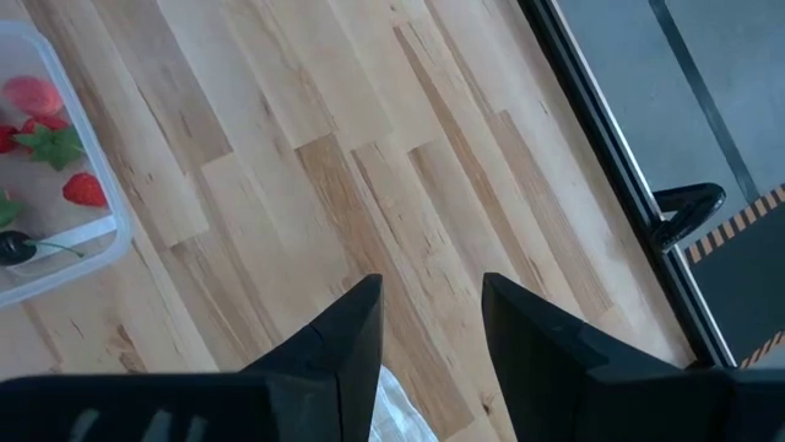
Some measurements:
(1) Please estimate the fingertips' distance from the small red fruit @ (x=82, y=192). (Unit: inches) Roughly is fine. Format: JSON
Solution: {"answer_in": 12}
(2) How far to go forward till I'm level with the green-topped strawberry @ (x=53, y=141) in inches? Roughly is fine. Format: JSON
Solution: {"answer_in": 7}
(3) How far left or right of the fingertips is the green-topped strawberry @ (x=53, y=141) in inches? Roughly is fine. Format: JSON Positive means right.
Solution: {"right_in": -10}
